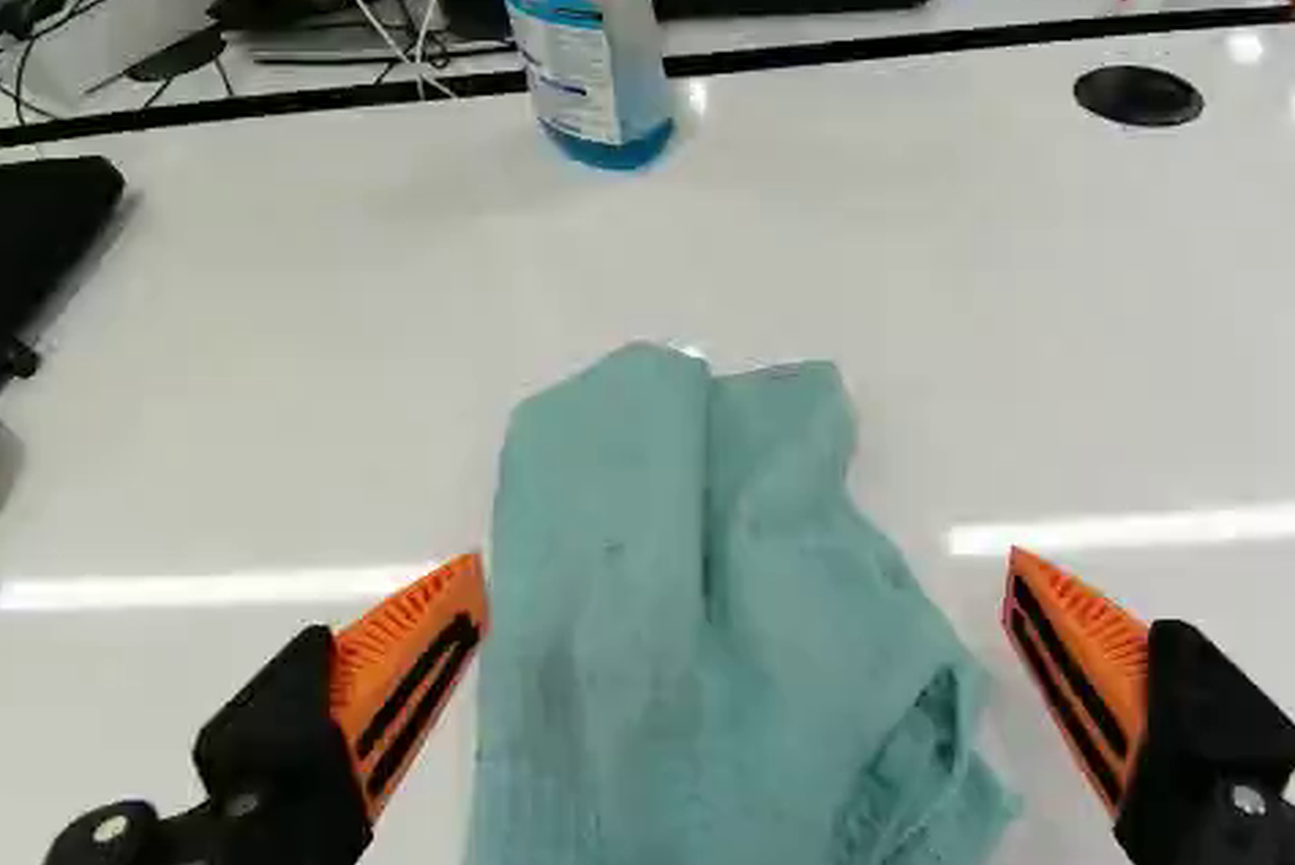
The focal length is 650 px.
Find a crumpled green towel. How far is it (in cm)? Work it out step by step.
Position in the image: (696, 702)
Edges: (478, 689), (980, 735)
Apparent size = sqrt((980 - 478)**2 + (735 - 689)**2) = 504 px
Real size ~ 16.9 cm
Depth = focal length * real size / apparent size = 650 * 16.9 / 504 = 21.8 cm
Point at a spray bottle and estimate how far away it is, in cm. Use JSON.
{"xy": [573, 23], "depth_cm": 39.2}
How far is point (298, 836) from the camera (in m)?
0.101
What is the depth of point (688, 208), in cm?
43.6
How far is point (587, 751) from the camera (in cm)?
20.6
